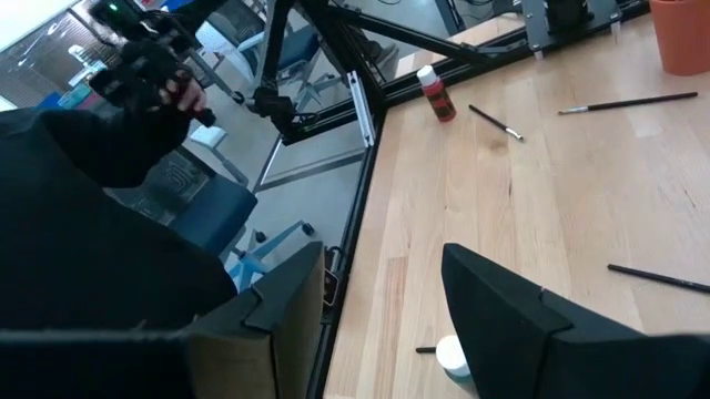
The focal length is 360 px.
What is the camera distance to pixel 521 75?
598mm

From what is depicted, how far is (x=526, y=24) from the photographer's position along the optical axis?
24.67 inches

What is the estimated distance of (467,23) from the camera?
2012mm

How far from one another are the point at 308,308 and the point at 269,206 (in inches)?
96.97

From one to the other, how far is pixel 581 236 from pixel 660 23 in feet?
0.872

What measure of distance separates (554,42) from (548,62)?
3.0cm

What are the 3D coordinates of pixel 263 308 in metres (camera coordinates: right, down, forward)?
(-0.016, 0.020, 0.065)

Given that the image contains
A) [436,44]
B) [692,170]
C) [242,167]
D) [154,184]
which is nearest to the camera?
[692,170]

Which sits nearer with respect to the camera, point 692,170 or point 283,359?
point 283,359

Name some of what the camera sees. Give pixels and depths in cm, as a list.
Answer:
- white-capped bottle (454, 362): 27.9 cm

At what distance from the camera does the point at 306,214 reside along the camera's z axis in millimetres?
2177

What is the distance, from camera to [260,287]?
0.074 m

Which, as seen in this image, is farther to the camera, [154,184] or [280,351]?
[154,184]

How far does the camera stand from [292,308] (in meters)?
0.069

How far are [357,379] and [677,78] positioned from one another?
534 mm

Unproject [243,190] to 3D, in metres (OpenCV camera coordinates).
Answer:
(-0.496, -0.032, 1.627)

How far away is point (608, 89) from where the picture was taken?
48.5 centimetres

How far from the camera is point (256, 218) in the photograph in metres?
2.480
